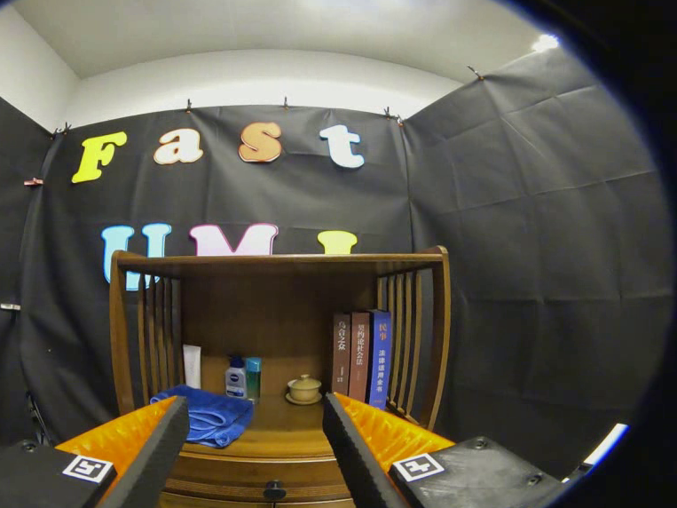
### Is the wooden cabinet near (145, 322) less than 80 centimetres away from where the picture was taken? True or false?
true

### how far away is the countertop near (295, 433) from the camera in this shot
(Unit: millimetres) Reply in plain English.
In this image, the depth of the countertop near (295, 433) is roughly 459 millimetres.

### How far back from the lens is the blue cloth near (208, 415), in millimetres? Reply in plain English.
The blue cloth near (208, 415) has a depth from the camera of 411 millimetres.

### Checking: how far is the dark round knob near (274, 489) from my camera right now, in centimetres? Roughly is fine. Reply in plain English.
Relative to the camera, the dark round knob near (274, 489) sits at a depth of 32 centimetres.

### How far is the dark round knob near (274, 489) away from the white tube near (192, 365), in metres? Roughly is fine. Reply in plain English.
The Euclidean distance from the dark round knob near (274, 489) to the white tube near (192, 365) measures 0.42 metres.

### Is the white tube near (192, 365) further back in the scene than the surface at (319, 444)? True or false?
true

